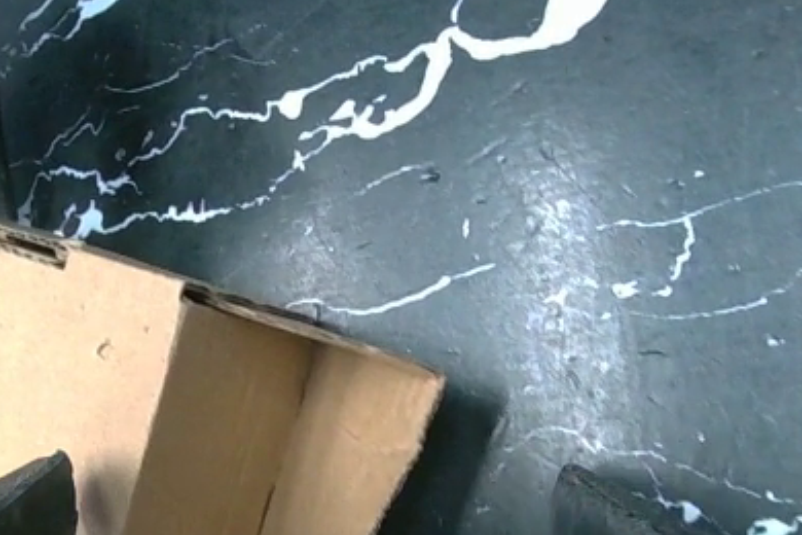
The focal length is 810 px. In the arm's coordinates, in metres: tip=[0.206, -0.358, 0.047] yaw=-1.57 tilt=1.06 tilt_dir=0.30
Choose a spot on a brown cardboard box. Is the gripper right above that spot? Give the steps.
Brown cardboard box: pixel (239, 441)
Spot straight below the gripper: (351, 485)
Offset right in the image ≈ -0.023 m
Offset up in the image ≈ 0.009 m
Image right, in the arm's axes = (cos(yaw), sin(yaw)) = (cos(-1.57), sin(-1.57)) = (0.001, -1.000)
Image up, in the arm's axes = (-sin(yaw), cos(yaw)) = (1.000, 0.001)
Move = offset right × image right + offset up × image up = -0.023 × (0.001, -1.000) + 0.009 × (1.000, 0.001) = (0.009, 0.023) m
New position = tip + move = (0.206, -0.358) + (0.009, 0.023) = (0.215, -0.335) m
Length of the move = √(0.009² + 0.023²) = 0.025 m
Lined up (within 0.02 m)? 0.025 ≥ 0.02, so no
